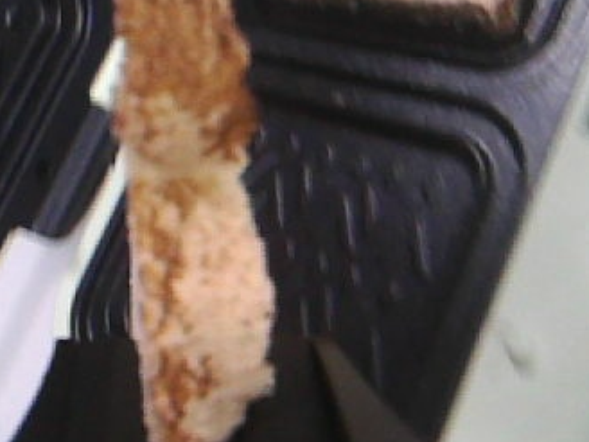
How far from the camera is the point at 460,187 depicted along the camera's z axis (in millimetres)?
264

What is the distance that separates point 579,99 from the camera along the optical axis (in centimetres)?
25.5

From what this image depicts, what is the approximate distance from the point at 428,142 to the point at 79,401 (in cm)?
18.9

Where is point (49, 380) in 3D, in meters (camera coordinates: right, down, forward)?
(-0.030, 0.019, 0.106)

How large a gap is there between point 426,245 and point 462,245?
11 mm

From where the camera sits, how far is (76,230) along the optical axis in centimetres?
32.2

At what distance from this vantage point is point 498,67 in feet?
0.882

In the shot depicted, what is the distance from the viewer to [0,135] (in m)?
0.302

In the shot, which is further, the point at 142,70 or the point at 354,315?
the point at 354,315

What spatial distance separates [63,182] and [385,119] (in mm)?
120

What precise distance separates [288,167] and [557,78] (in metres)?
0.086

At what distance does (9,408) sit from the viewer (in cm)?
38.0

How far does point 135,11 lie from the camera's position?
0.310ft

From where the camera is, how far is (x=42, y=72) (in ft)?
1.014

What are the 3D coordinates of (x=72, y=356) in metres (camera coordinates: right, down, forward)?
(-0.028, 0.017, 0.111)

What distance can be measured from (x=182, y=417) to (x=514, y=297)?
164 mm

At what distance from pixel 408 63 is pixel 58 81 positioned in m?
0.125

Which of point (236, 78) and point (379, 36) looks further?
point (379, 36)

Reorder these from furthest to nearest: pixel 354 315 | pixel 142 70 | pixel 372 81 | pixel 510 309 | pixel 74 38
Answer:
pixel 74 38
pixel 372 81
pixel 354 315
pixel 510 309
pixel 142 70

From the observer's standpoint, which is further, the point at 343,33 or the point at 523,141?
the point at 343,33

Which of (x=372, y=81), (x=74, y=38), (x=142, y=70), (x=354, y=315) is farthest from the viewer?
(x=74, y=38)

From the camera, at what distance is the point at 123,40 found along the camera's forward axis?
0.094 metres

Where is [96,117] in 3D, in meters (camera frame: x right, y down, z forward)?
(-0.074, -0.038, 0.322)
